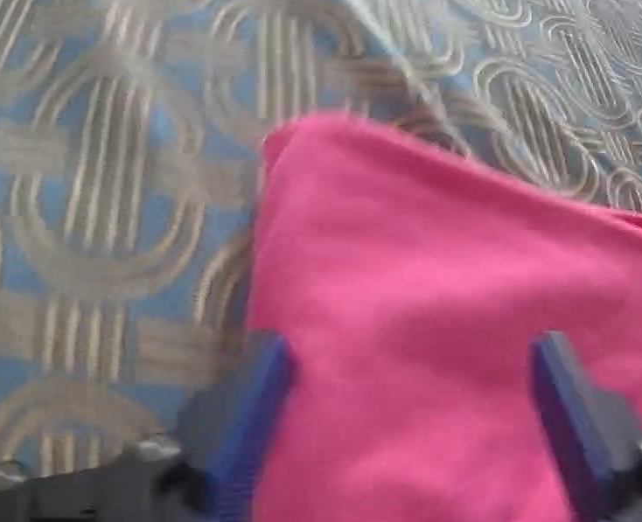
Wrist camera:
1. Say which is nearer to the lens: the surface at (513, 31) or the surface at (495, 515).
the surface at (495, 515)
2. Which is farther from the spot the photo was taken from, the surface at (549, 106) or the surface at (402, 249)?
the surface at (549, 106)
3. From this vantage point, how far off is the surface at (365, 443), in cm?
13.2 cm
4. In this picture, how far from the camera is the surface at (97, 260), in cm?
15.4 cm
